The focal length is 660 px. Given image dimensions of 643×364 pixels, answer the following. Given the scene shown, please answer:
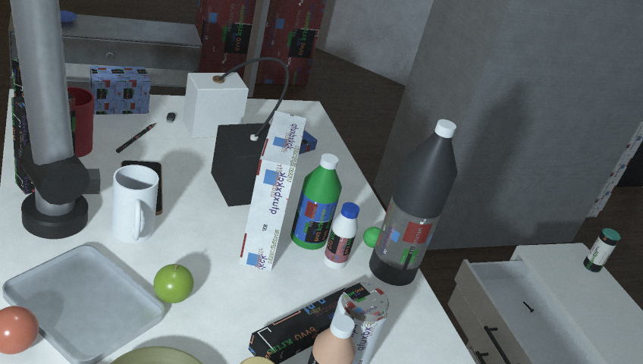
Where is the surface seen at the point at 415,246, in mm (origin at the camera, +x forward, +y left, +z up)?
(1120, -159, -109)

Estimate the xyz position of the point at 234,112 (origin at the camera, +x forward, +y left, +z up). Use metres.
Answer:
(1.417, 0.187, 0.149)

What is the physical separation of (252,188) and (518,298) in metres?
1.043

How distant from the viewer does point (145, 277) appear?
3.461 ft

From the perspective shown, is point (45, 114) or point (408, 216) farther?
point (408, 216)

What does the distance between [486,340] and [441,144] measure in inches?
38.05

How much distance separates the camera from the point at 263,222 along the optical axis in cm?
107.3

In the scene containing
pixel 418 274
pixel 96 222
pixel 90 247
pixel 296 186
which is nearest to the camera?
pixel 90 247

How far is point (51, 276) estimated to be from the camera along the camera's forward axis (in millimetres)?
1010

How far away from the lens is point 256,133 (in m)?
1.244

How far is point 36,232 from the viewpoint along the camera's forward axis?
41.99 inches

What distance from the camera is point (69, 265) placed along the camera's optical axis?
1.037m

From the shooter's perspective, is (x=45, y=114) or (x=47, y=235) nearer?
(x=45, y=114)

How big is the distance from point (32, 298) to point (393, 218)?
57.5 centimetres

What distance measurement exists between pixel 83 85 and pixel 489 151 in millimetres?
1524

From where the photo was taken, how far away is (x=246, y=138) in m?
1.241

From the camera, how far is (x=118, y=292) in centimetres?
101.4
